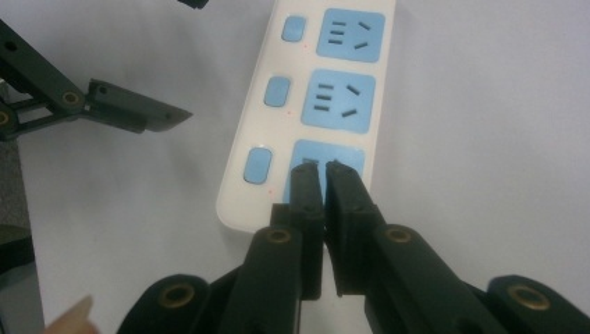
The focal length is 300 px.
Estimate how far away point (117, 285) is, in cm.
16.3
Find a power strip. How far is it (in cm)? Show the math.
Position in the image: (313, 100)
Opposite edges: (245, 104), (377, 124)
Size in pixels = sqrt((377 - 245)^2 + (124 - 104)^2) = 134 px
True size: about 6.9 cm
Distance from the camera = focal length * true size / size in pixels = 300 * 6.9 / 134 = 15.4 cm
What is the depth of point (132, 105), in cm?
13.0
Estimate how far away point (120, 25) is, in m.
0.218
